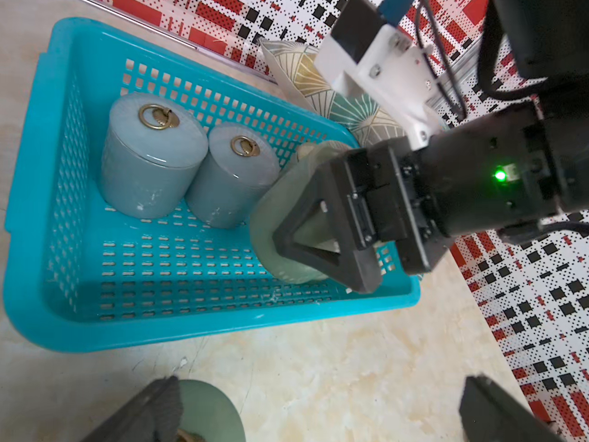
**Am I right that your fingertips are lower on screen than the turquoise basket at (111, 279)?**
Yes.

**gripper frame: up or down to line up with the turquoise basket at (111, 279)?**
It's down in the gripper's frame.

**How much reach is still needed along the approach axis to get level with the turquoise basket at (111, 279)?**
Approx. 6.0in.

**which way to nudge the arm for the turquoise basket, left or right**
Easy: left.

